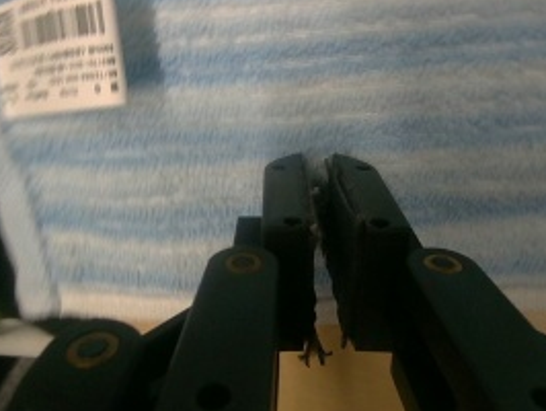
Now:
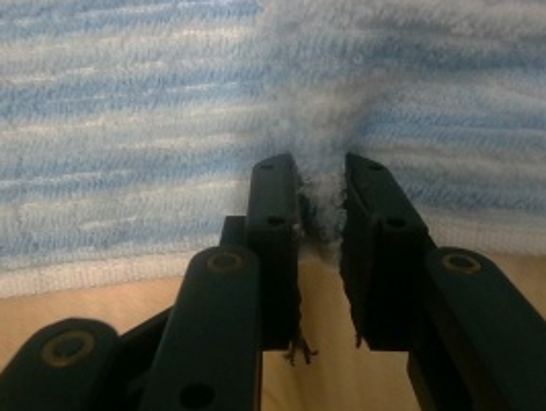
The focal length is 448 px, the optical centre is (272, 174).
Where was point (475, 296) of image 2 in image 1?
on the gripper
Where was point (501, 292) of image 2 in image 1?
on the gripper
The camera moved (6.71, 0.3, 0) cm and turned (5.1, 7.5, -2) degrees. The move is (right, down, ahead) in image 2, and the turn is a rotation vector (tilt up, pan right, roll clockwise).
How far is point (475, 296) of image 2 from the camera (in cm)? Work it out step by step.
Same point in image 1: it moves with the camera, so can't triangulate
Depth by eye ≈ 6.2 cm
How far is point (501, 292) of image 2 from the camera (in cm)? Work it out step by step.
Same point in image 1: it moves with the camera, so can't triangulate
Depth by eye ≈ 6.3 cm
